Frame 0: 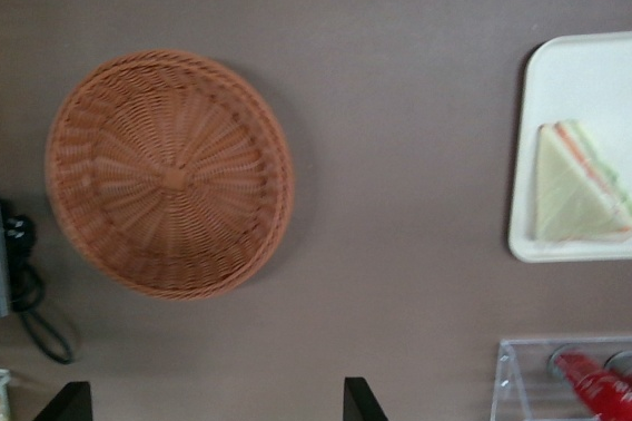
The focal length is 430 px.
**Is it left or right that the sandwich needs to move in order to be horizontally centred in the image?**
left

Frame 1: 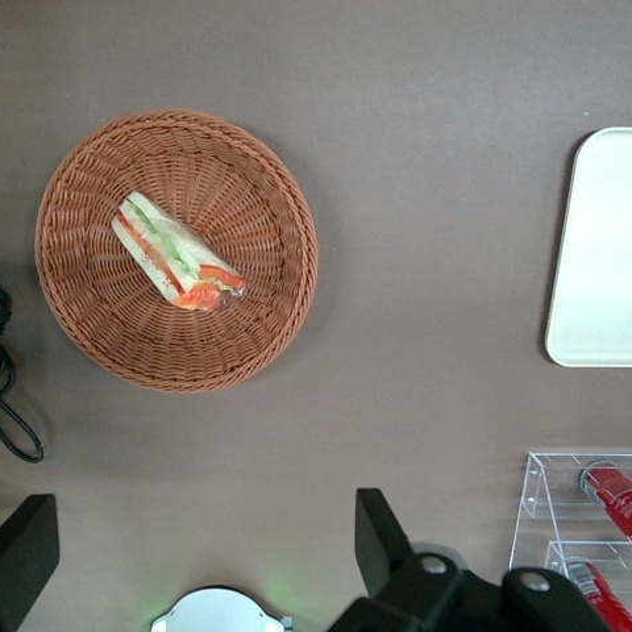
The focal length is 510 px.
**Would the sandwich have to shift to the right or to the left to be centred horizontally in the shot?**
right

